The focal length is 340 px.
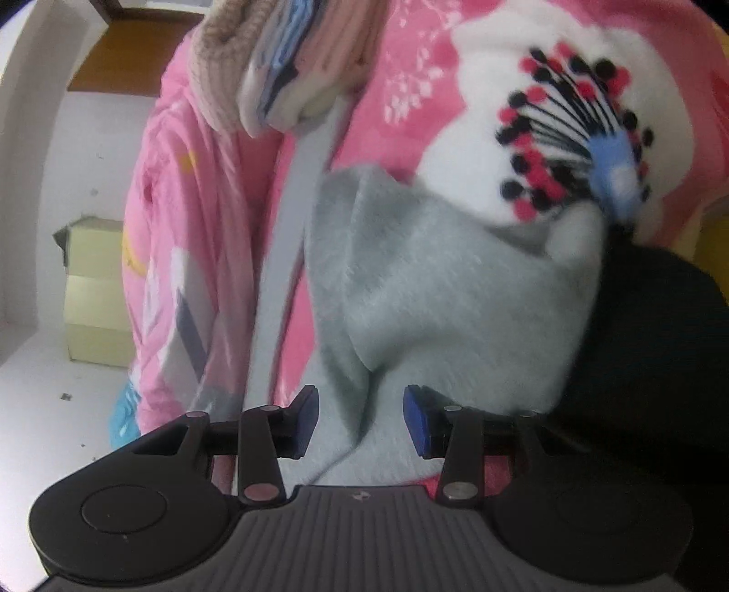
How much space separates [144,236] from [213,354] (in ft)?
1.115

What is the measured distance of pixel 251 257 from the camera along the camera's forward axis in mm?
645

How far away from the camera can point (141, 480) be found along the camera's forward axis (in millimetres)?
54

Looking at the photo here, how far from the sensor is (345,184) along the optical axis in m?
0.206

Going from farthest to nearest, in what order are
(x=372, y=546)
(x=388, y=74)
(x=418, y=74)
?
(x=388, y=74) → (x=418, y=74) → (x=372, y=546)

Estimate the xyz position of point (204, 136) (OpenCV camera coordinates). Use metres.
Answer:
(-0.328, -0.373, 0.595)

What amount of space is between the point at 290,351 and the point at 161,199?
0.480 metres

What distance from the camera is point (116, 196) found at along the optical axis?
2.048 meters

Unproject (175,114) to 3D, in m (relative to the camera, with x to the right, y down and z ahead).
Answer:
(-0.417, -0.450, 0.592)

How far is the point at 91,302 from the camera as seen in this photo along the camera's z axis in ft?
6.253

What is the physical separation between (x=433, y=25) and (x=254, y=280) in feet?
1.879

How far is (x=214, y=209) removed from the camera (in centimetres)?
60.8

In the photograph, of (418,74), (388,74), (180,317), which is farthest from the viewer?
(180,317)

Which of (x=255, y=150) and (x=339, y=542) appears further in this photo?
(x=255, y=150)

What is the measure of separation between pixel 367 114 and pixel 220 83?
0.597 feet

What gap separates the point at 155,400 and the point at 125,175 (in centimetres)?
231.9

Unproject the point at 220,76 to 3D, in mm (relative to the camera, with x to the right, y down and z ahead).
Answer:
(-152, -257, 281)

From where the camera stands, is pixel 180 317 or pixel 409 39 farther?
pixel 180 317

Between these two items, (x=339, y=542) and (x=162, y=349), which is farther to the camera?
(x=162, y=349)

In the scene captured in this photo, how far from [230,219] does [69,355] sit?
2.498 meters

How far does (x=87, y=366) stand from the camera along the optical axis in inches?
77.40

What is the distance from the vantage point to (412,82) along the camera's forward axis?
212 millimetres

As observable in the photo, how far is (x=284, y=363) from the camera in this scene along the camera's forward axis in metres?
0.420
